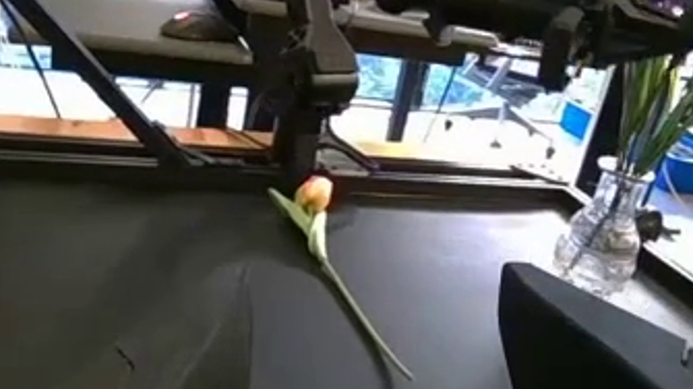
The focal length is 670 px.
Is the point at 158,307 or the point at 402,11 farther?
the point at 402,11

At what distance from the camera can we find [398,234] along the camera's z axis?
715 mm

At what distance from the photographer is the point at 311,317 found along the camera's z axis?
0.543 metres

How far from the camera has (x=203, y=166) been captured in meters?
0.723

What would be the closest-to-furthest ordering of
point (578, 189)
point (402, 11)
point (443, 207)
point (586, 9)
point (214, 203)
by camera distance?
point (586, 9) → point (402, 11) → point (214, 203) → point (443, 207) → point (578, 189)

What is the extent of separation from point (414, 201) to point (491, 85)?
11.171 feet

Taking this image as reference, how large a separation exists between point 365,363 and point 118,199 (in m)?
0.315

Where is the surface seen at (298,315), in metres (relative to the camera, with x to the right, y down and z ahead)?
(-0.039, 0.097, 0.542)

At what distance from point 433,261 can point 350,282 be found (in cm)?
10.8

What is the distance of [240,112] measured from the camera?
43.60 inches

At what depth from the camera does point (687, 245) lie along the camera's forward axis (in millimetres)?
3337

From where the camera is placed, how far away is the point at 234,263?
59.7cm

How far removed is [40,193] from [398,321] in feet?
1.199

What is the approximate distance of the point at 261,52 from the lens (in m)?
1.024

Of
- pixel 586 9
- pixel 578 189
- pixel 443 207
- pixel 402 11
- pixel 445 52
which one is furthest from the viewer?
pixel 445 52

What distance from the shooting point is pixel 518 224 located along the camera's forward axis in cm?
80.3

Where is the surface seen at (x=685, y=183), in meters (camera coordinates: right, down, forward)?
(1.972, -0.068, 3.954)

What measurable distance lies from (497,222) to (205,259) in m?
0.365

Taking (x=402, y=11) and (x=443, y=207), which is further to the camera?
(x=443, y=207)

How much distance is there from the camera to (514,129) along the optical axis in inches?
159.30

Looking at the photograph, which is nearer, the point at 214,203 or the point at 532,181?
the point at 214,203

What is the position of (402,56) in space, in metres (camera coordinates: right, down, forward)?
(0.096, -0.238, 1.162)

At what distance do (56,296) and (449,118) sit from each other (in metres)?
3.578
